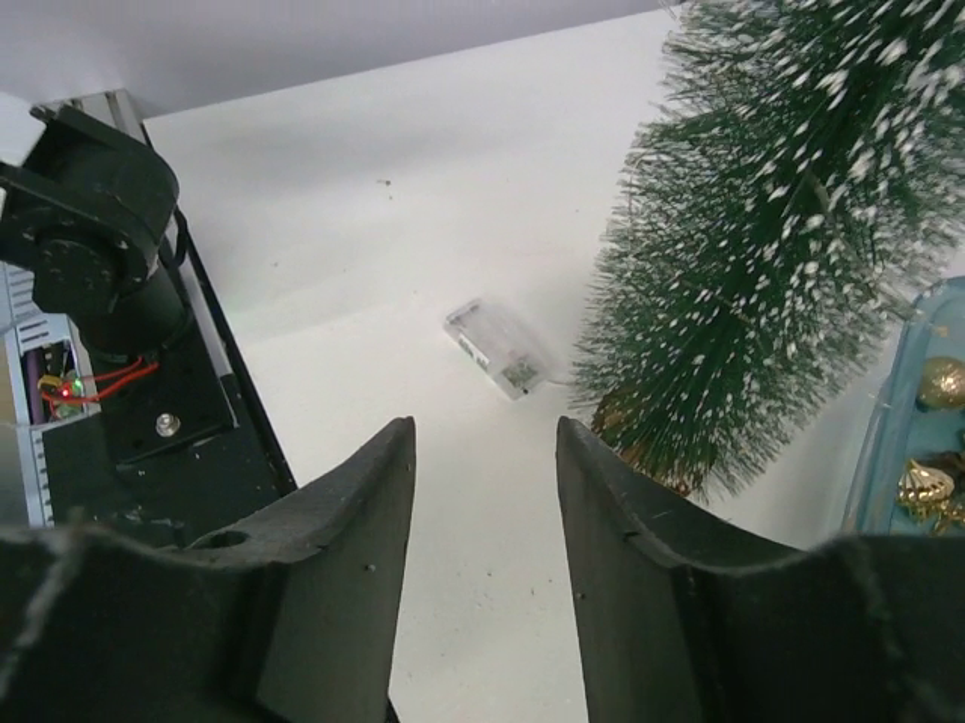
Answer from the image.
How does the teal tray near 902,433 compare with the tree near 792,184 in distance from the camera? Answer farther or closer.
farther
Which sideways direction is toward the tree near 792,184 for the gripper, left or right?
right
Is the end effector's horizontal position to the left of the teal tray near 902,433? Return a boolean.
True
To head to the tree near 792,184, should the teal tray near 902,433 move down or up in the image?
up
